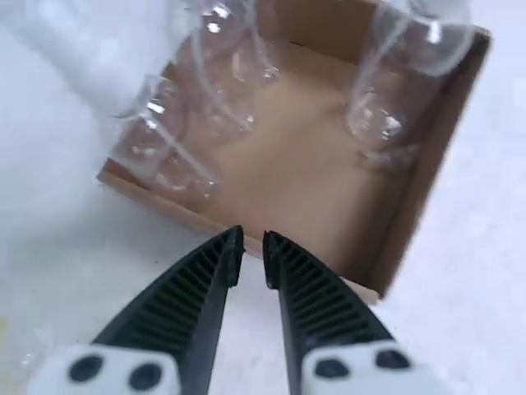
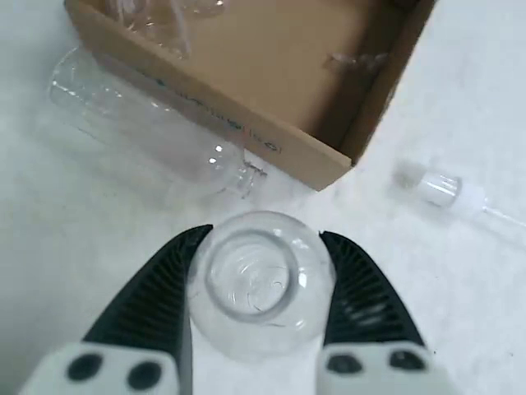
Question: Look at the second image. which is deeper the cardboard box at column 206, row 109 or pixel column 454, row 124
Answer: Comparing how far the cardboard box at column 206, row 109 and pixel column 454, row 124 are from the camera, the farther is pixel column 454, row 124.

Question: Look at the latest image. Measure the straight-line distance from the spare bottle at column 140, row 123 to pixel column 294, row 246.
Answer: Taking depth into account, the spare bottle at column 140, row 123 and pixel column 294, row 246 are 147mm apart.

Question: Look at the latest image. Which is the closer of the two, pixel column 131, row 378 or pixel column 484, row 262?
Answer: Comparing pixel column 131, row 378 and pixel column 484, row 262, the smaller distance from the camera belongs to pixel column 131, row 378.

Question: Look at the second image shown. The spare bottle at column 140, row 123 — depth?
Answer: The camera sees the spare bottle at column 140, row 123 at a depth of 221mm.

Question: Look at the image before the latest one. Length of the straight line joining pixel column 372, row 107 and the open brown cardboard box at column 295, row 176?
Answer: Straight-line distance, pixel column 372, row 107 to the open brown cardboard box at column 295, row 176: 69mm.

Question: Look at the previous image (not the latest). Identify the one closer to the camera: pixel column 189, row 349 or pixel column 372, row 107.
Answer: Checking pixel column 189, row 349 against pixel column 372, row 107, the one with less depth is pixel column 189, row 349.

